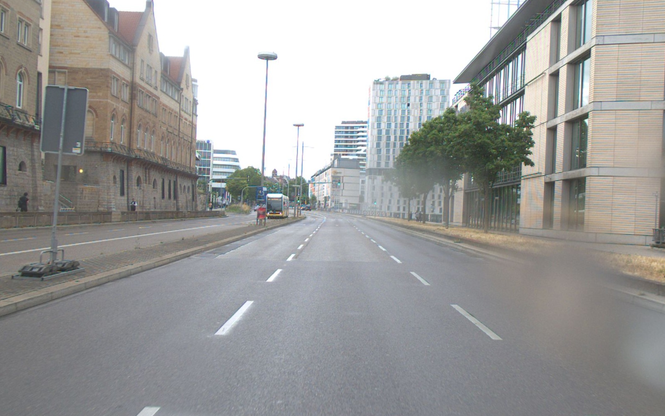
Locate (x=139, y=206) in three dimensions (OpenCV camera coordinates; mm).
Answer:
(-19535, -146, 67993)

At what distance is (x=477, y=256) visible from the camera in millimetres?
23016

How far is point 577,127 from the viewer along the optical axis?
43075 millimetres

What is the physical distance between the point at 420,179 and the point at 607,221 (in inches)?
1374

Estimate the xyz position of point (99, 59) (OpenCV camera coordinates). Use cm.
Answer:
(-2096, -1274, 6058)

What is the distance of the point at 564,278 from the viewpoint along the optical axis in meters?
15.4

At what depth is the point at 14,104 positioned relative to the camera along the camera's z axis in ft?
141

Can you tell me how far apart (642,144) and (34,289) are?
3544cm

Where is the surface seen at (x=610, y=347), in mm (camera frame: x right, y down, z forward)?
(3219, 1532, 7672)

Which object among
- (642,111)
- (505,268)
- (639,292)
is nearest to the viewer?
(639,292)

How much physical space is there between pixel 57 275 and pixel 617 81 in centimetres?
3465

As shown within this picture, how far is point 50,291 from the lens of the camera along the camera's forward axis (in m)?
11.0

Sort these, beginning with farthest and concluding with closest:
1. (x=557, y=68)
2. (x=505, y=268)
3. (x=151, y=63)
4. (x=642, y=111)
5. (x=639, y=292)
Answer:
1. (x=151, y=63)
2. (x=557, y=68)
3. (x=642, y=111)
4. (x=505, y=268)
5. (x=639, y=292)

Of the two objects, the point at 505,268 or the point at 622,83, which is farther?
the point at 622,83

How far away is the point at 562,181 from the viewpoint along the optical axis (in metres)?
43.7

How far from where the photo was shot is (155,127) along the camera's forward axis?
243 feet

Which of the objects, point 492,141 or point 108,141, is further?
point 108,141

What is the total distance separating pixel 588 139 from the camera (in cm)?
3933

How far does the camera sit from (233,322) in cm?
900

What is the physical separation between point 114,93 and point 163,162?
733 inches

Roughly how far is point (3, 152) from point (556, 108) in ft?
121

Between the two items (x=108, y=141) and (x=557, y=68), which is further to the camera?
(x=108, y=141)

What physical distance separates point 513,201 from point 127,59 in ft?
129
